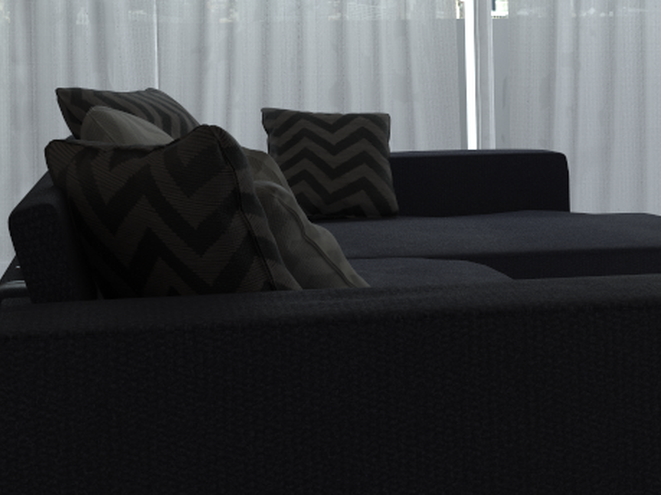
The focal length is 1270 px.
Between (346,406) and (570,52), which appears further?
(570,52)

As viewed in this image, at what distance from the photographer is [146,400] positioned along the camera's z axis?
1.27 m

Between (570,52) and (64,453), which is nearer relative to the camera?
(64,453)

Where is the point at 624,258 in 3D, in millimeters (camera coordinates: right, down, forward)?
(754, 25, 3310)

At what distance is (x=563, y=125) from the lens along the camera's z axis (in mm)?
4758

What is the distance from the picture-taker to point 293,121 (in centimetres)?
393

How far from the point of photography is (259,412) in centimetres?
129

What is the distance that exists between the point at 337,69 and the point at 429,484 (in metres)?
3.38

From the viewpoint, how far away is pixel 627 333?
4.42 feet

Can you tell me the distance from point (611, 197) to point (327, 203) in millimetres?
1448

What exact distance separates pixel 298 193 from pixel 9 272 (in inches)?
70.5

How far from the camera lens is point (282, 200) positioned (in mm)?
1605

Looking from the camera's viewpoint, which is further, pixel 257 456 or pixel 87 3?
pixel 87 3

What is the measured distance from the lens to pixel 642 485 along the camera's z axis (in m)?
1.37

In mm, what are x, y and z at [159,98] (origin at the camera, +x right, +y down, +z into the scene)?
(-507, -439, 3731)

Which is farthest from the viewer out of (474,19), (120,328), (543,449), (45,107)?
(474,19)

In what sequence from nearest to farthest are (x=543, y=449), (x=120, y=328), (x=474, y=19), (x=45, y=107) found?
1. (x=120, y=328)
2. (x=543, y=449)
3. (x=45, y=107)
4. (x=474, y=19)

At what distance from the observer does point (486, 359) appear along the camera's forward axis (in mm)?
1324

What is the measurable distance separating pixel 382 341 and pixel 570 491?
0.83ft

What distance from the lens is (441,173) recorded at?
4.07 m

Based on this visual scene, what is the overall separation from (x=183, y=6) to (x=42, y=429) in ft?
11.3

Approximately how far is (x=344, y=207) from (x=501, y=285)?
242 centimetres

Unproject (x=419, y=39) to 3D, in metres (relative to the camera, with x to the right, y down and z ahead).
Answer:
(0.33, -0.77, 4.69)
